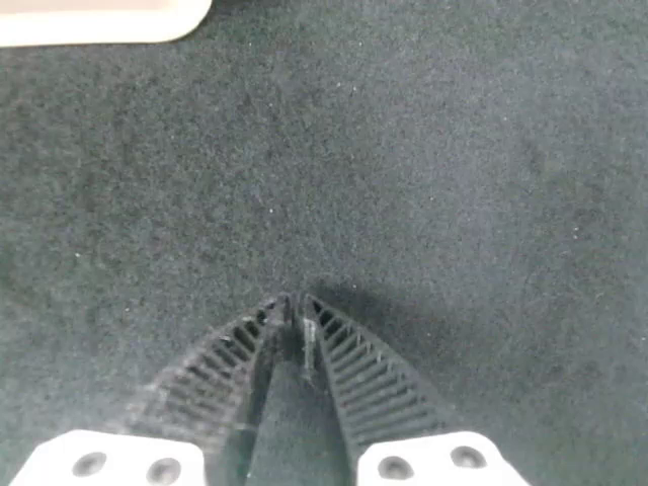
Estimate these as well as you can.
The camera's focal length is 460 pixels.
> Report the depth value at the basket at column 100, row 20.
Along the camera's viewing axis, the basket at column 100, row 20 is 4.8in out.
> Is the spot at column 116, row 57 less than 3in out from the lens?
No
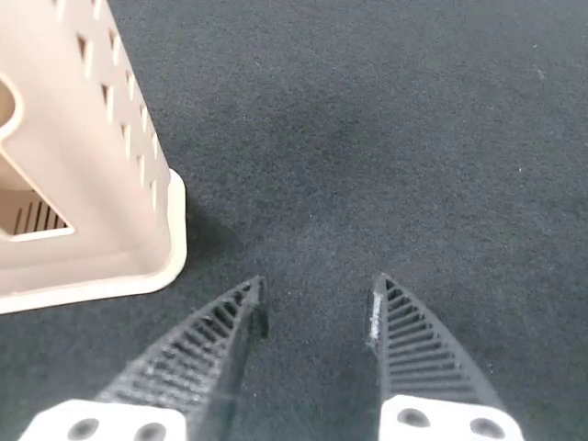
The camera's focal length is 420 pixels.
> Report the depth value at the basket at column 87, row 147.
Along the camera's viewing axis, the basket at column 87, row 147 is 4.5in out.
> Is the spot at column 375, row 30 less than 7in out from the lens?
No
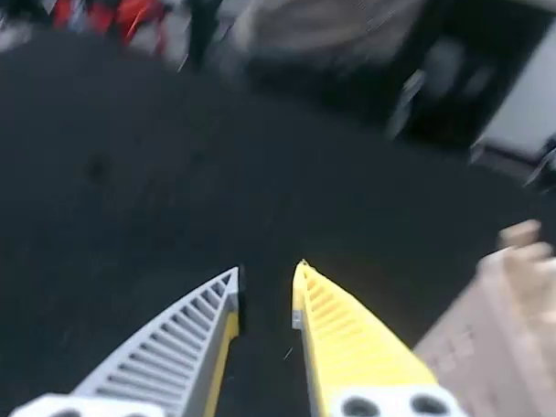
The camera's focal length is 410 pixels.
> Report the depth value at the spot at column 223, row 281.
Along the camera's viewing axis, the spot at column 223, row 281 is 4.7in out.
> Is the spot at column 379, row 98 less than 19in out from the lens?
No
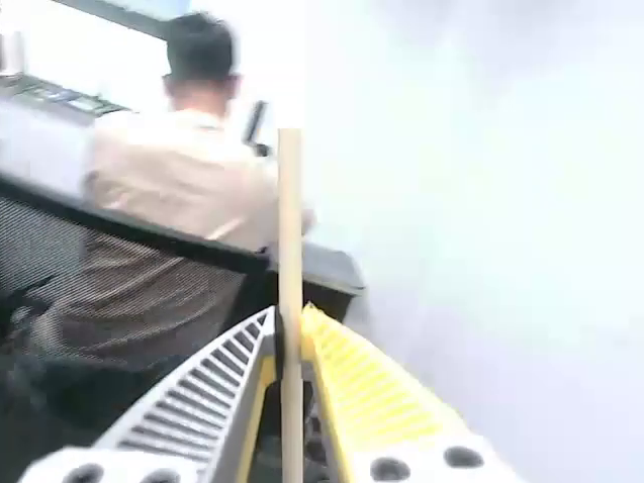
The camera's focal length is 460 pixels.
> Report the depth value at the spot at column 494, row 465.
Along the camera's viewing axis, the spot at column 494, row 465 is 2.9in out.
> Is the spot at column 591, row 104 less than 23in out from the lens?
No
